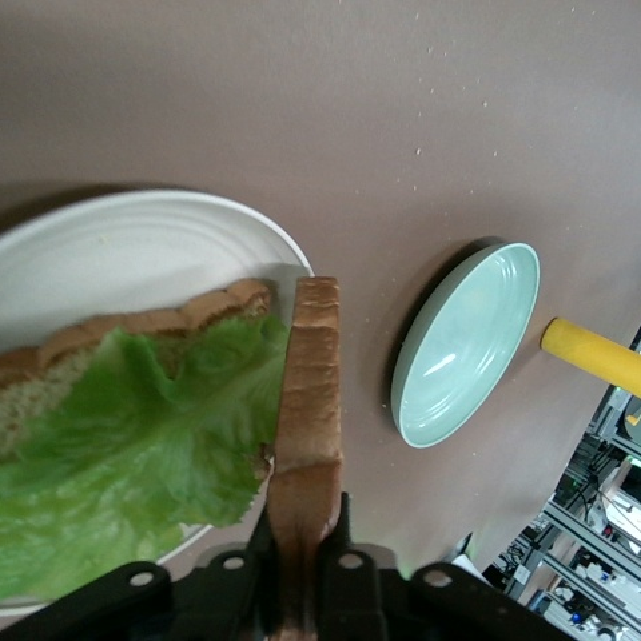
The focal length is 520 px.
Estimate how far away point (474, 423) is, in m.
0.66
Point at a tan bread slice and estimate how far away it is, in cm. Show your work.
Position in the image: (302, 506)
Opposite edges: (275, 458), (341, 460)
Size in the image = √((341 − 275)² + (460 − 458)²) = 66 px
Real size ≈ 1.8 cm
Depth = focal length × real size ÷ size in the image = 520 × 1.8 ÷ 66 = 14.2 cm
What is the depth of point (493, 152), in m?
0.39
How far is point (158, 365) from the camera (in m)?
0.22
